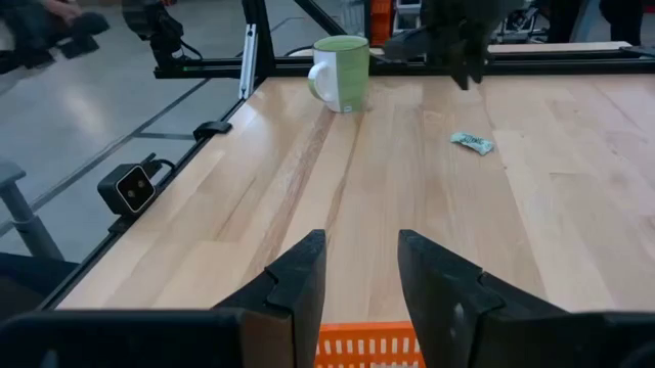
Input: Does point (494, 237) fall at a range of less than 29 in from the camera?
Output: Yes.
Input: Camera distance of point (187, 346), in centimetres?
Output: That's 3.6 cm.
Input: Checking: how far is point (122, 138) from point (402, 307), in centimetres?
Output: The distance is about 264.5 cm.
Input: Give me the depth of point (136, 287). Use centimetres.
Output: It's about 30.6 cm away.
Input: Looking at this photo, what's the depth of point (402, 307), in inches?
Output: It's roughly 10.6 in from the lens.
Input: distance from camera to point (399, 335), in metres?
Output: About 0.200 m.
